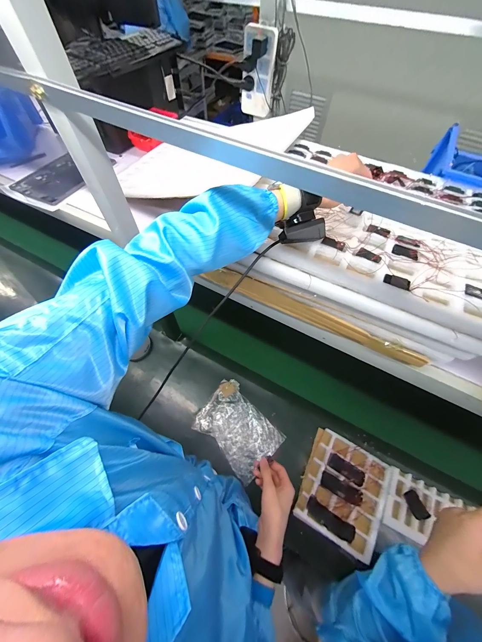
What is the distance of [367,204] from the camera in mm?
204

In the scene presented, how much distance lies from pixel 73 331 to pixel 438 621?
1.816 feet

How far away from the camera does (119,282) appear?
10.59 inches

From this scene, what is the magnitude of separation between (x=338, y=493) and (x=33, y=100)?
170.1 centimetres

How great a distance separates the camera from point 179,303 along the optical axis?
350 mm

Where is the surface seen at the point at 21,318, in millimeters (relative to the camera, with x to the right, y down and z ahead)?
(-209, -3, 226)

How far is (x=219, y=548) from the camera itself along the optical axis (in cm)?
33.3

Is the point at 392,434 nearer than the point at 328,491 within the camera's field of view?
No

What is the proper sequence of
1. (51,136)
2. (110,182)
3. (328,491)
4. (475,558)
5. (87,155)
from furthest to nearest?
(51,136)
(328,491)
(110,182)
(87,155)
(475,558)

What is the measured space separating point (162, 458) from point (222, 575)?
0.156 metres

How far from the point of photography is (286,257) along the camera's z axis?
1.289ft

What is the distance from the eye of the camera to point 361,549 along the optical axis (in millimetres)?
633

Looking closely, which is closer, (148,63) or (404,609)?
(404,609)

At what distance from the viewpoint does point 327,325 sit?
0.449m

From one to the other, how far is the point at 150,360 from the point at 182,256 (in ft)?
2.282

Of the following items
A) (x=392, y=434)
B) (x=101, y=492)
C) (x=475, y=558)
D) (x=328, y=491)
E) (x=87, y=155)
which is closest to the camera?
(x=101, y=492)

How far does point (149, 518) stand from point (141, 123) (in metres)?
0.390

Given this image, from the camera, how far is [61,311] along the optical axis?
0.779 ft

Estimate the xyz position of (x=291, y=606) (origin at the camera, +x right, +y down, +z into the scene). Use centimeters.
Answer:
(24.2, 136.4, 113.5)

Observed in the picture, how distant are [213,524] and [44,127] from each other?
54.56 inches

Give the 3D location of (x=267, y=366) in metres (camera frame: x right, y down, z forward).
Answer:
(0.100, 0.175, 0.913)

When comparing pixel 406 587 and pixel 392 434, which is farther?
pixel 392 434

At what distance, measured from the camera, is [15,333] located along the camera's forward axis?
0.213 m
